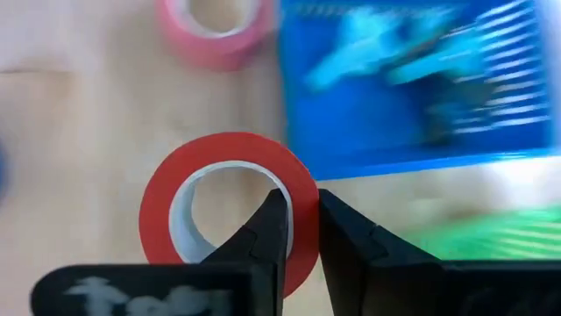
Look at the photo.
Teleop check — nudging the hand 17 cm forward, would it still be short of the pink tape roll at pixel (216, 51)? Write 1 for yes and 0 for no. 0
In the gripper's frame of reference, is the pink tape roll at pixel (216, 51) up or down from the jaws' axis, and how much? Move the gripper 5.5 cm up.
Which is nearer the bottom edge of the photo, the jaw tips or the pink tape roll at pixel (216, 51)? The jaw tips are closer to the bottom edge than the pink tape roll at pixel (216, 51).
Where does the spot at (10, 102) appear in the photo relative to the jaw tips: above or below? The spot at (10, 102) appears above the jaw tips in the photo.
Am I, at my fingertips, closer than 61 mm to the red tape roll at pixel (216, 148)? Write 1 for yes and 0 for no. 1
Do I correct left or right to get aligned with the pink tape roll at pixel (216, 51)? Left for the pink tape roll at pixel (216, 51).
